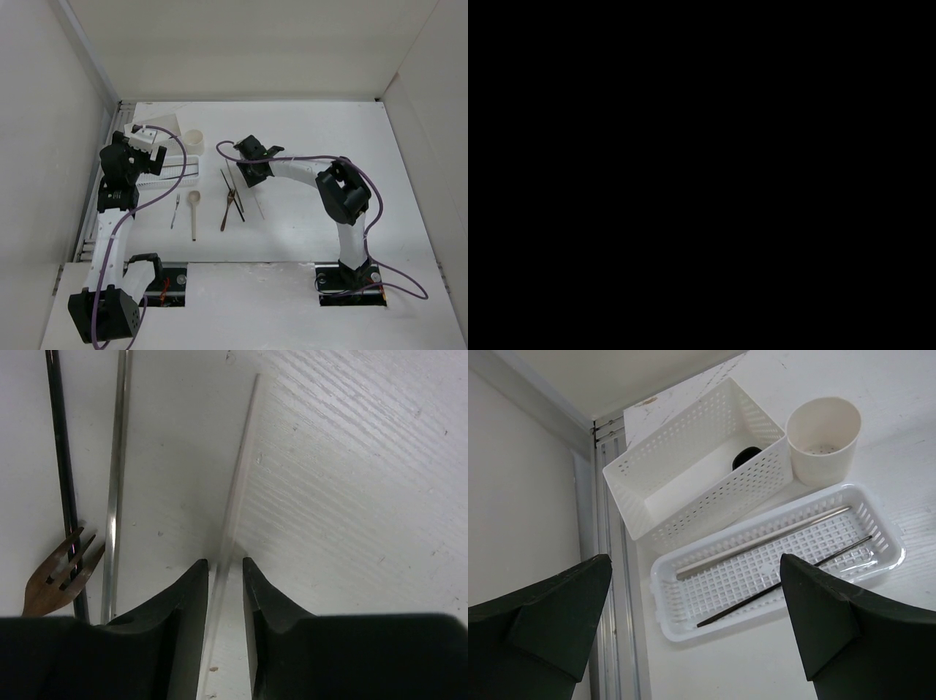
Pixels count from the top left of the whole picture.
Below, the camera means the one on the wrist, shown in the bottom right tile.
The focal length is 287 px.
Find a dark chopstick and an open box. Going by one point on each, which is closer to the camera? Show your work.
Dark chopstick: pixel (749, 601), depth ~ 34.0 cm
Open box: pixel (687, 507), depth ~ 30.8 cm
Compare the depths: 30.8 < 34.0
Answer: open box
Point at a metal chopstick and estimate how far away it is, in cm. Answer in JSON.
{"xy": [760, 541], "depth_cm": 36.0}
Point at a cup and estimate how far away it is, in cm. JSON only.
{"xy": [822, 438], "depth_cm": 36.5}
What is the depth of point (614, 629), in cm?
41.5
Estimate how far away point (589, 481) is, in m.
0.579
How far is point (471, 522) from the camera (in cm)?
35.6
